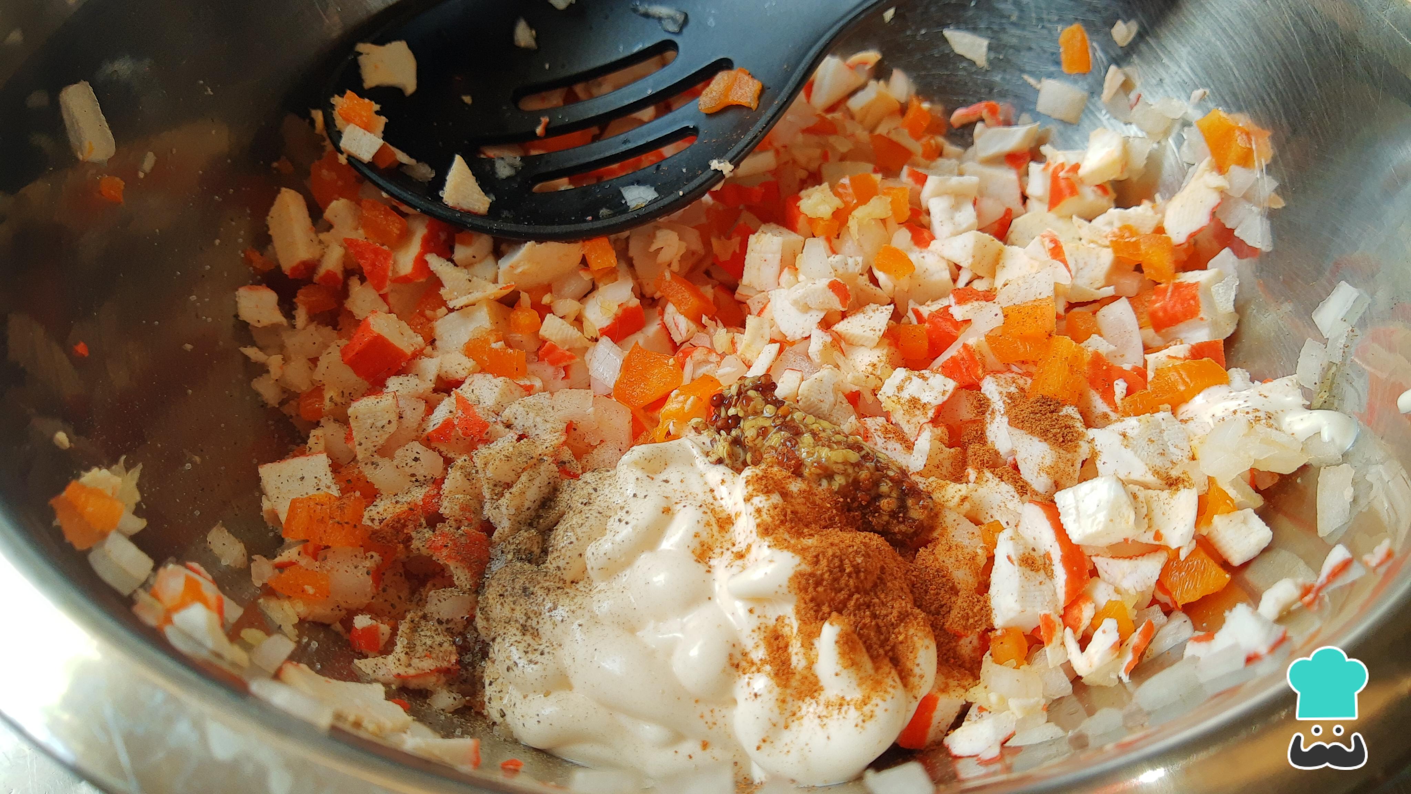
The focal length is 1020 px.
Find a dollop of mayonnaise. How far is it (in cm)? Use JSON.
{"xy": [680, 634], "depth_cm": 14.4}
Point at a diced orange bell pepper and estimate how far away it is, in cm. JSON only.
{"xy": [1174, 386], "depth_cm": 17.1}
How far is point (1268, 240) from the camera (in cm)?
18.3
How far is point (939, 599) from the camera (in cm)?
15.0
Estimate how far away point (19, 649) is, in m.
0.121
